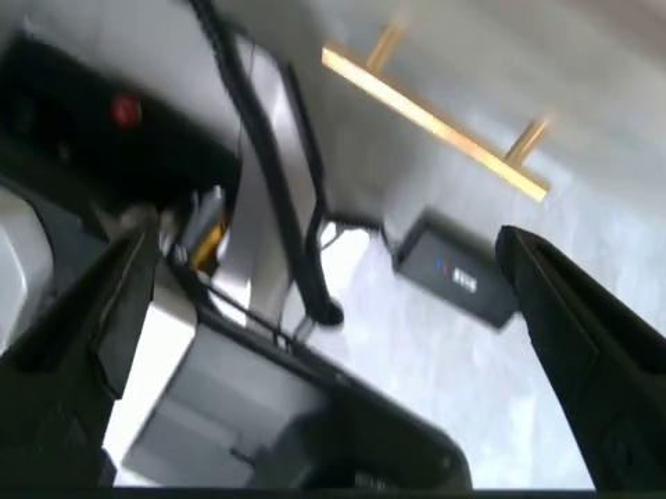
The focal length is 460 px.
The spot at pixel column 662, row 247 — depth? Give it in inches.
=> 30.1 inches.
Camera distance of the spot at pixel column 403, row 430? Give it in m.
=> 0.308 meters.
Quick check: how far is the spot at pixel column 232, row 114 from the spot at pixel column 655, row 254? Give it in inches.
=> 27.9 inches.
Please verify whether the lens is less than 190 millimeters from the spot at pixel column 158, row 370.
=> No.
